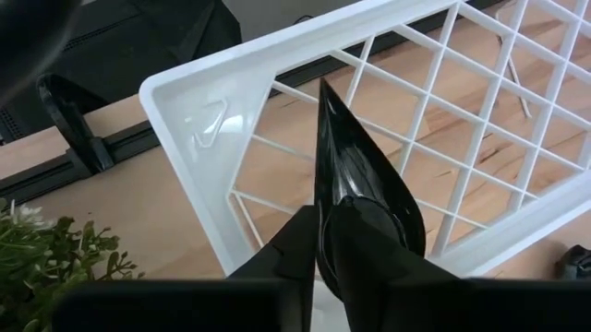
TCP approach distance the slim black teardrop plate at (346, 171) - 0.009 meters
